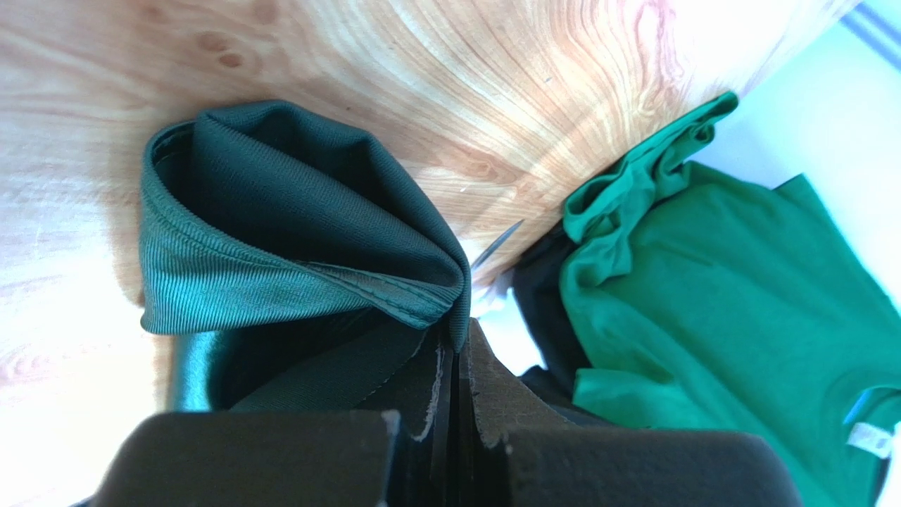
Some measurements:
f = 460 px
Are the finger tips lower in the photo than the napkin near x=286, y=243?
Yes.

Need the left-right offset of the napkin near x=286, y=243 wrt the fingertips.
3.9 cm left.

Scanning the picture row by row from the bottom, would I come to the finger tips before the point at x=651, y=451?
No.

